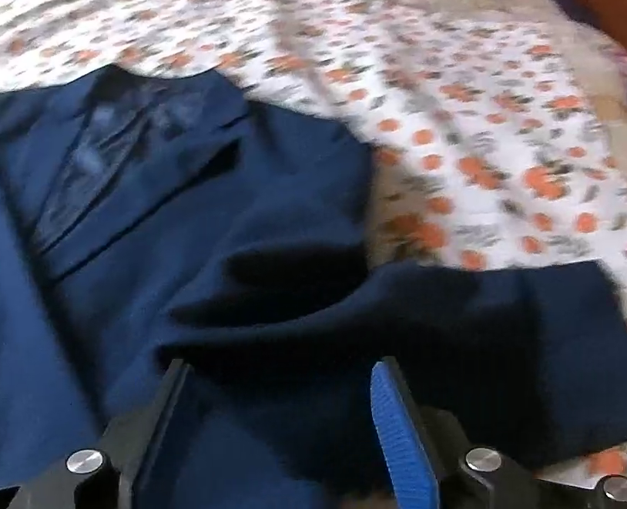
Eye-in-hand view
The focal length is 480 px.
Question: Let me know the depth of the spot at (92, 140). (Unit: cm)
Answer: It's roughly 39.3 cm from the lens.

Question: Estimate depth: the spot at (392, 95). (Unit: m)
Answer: It's about 0.483 m away.

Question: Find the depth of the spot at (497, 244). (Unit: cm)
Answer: Looks like 34.1 cm.

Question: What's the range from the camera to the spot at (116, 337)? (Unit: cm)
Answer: Maybe 25.6 cm.

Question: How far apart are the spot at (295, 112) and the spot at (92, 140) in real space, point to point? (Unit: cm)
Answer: 19.0 cm or so.

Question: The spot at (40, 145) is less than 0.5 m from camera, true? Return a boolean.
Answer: True

